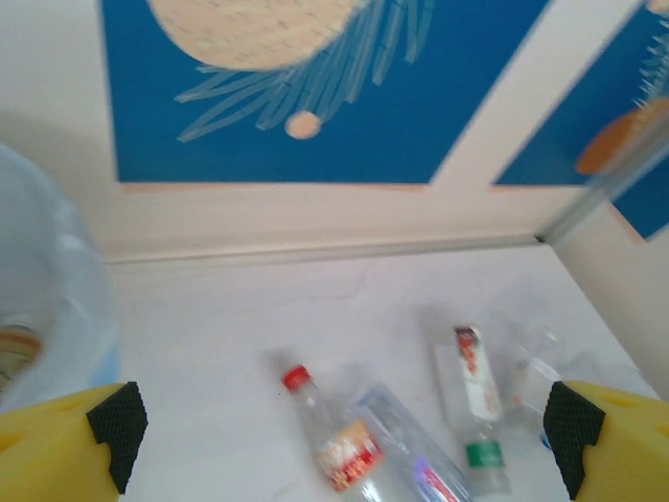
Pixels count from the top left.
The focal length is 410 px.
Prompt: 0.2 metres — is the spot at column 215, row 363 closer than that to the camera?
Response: nope

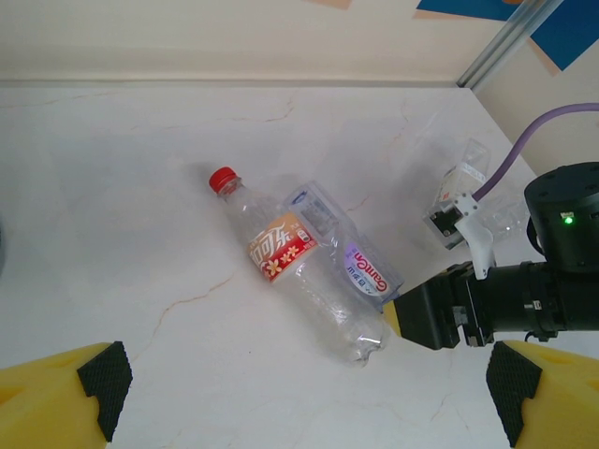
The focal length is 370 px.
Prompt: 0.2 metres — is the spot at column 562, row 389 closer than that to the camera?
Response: yep

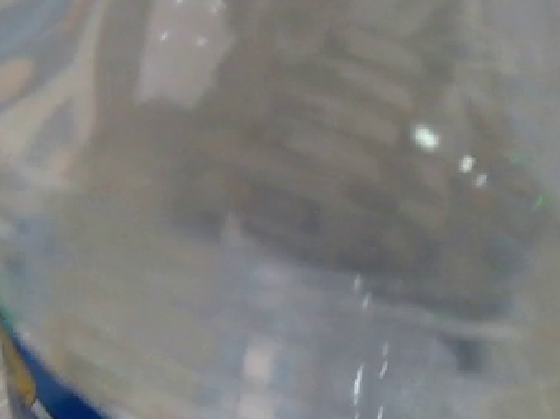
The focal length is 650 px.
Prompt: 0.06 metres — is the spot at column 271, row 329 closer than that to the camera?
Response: nope

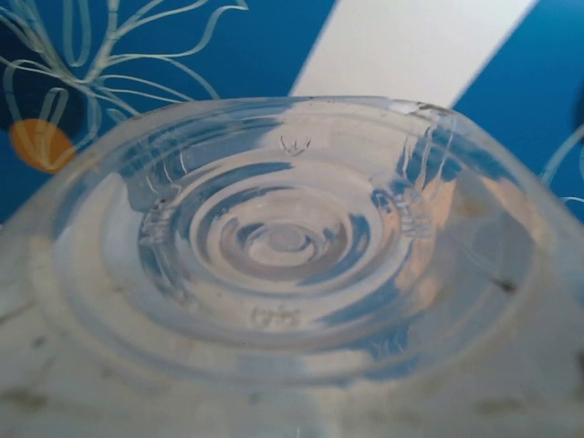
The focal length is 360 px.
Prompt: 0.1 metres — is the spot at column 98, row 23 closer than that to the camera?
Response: nope

